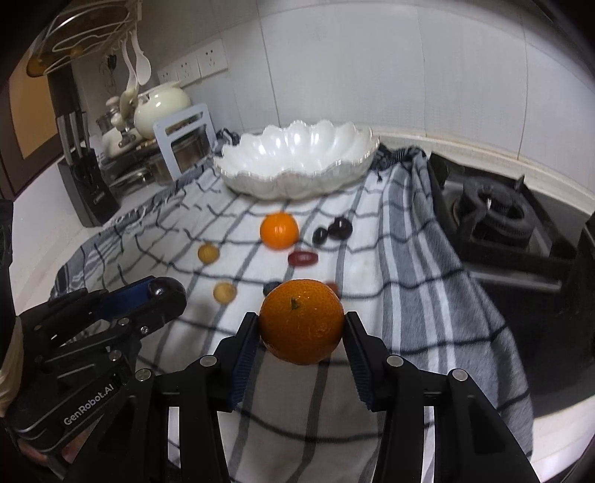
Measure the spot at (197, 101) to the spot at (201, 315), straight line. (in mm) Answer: 592 millimetres
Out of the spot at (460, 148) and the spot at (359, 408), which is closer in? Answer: the spot at (359, 408)
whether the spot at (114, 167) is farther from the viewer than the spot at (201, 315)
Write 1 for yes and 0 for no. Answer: 1
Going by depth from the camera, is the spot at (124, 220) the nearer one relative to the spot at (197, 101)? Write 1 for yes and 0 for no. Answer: 1
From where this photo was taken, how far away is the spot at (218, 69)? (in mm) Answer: 400 millimetres
